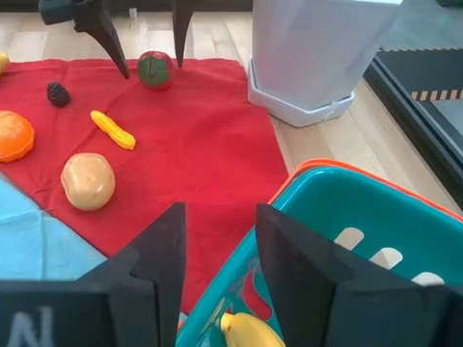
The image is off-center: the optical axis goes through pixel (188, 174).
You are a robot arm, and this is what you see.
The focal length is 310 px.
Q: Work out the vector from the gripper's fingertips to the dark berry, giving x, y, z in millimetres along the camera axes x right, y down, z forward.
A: (-152, -102, 232)
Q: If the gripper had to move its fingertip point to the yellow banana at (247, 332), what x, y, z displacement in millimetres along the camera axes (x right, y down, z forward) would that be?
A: (28, 83, 89)
